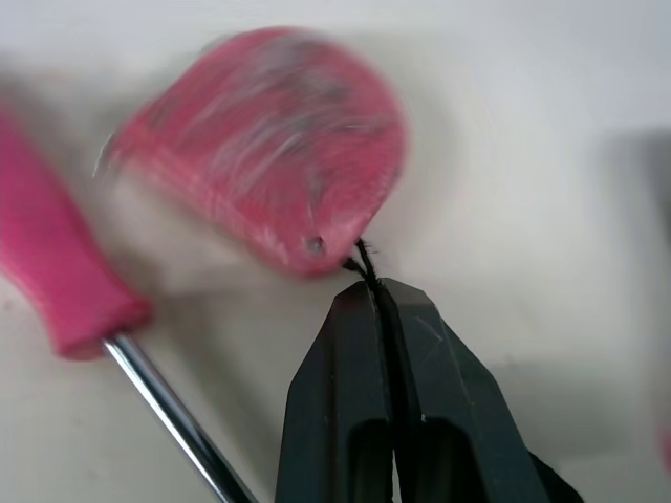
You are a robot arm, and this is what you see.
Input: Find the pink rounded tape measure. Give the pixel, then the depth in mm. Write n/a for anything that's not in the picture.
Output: (266, 148), 91 mm
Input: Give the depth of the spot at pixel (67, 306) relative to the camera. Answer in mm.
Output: 84 mm
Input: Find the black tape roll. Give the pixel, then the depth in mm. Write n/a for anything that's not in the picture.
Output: n/a
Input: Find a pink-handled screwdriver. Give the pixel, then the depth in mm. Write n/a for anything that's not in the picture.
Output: (58, 274), 86 mm
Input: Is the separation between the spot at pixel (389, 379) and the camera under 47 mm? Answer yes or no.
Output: no
